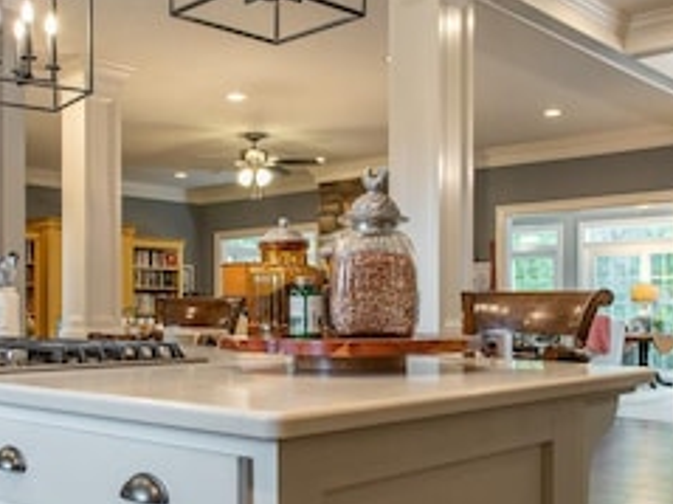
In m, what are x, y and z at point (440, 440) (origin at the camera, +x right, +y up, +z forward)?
(0.14, -0.26, 1.17)

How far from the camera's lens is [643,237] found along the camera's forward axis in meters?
12.2

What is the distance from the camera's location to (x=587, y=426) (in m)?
1.56

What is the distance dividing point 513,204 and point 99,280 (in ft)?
15.4

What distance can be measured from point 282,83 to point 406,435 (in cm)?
529

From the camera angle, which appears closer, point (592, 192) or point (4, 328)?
point (4, 328)

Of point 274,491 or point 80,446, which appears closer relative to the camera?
point 274,491

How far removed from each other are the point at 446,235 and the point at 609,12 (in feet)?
6.61

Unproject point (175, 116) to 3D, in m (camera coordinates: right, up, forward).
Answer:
(-1.32, 1.09, 7.20)

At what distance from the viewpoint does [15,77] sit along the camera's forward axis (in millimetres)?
2542

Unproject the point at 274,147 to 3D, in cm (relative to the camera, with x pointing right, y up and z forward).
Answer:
(-61, 101, 867)

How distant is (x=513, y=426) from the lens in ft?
4.29

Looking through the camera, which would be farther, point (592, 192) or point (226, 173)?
point (226, 173)

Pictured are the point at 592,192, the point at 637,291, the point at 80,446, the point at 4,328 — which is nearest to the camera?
the point at 80,446

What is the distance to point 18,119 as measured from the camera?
4443 millimetres

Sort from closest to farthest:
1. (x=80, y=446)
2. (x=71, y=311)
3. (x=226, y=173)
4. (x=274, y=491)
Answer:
1. (x=274, y=491)
2. (x=80, y=446)
3. (x=71, y=311)
4. (x=226, y=173)

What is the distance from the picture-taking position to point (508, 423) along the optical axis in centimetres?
129

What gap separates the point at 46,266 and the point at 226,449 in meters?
8.74

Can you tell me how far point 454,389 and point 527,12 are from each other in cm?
355

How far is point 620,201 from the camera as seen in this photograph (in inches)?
312

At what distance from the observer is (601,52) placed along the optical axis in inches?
199

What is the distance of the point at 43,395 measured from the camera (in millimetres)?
1209

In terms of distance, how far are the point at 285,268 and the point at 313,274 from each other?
6cm
